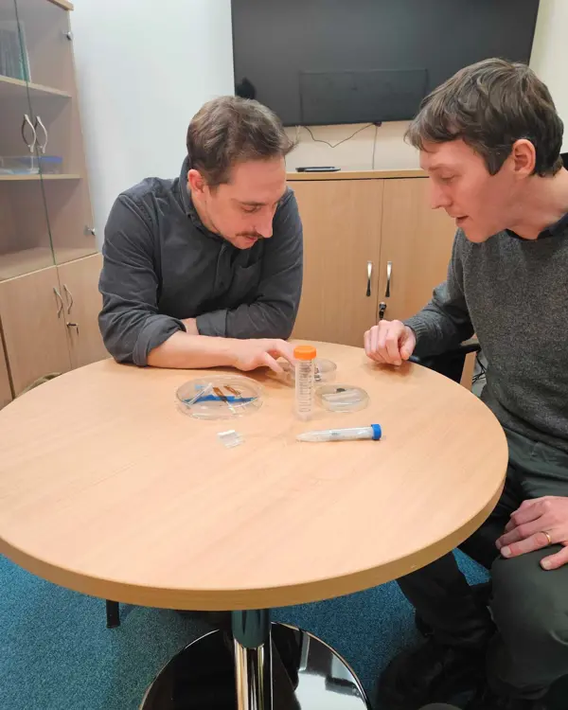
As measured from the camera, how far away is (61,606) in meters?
1.41

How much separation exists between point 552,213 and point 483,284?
199mm

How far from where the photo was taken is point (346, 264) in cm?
241

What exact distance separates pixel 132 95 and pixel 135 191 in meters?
1.72

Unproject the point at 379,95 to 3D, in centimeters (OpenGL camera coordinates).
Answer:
(44, 121, -240)

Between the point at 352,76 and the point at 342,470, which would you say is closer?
the point at 342,470

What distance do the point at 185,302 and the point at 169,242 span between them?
0.16m

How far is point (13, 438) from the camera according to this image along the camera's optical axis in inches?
33.4

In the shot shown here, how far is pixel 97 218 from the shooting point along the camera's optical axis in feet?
9.44

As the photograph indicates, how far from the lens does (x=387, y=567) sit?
1.91 feet

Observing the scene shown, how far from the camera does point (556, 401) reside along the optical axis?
41.7 inches

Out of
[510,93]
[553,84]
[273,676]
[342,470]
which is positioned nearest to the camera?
[342,470]

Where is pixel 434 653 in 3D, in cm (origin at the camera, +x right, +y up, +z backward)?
(33, -66, -113)

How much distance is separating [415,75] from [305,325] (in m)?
1.25

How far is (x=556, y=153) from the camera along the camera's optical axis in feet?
3.18

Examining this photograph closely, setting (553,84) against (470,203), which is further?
(553,84)

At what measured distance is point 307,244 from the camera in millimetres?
2395

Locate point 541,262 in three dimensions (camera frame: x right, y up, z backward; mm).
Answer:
(514, 185, -1029)

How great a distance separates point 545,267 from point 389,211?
138cm

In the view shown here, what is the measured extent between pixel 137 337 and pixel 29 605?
0.86m

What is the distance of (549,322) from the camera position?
3.36ft

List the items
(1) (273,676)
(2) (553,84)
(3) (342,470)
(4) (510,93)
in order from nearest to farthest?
(3) (342,470) → (4) (510,93) → (1) (273,676) → (2) (553,84)

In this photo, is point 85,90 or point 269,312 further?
point 85,90
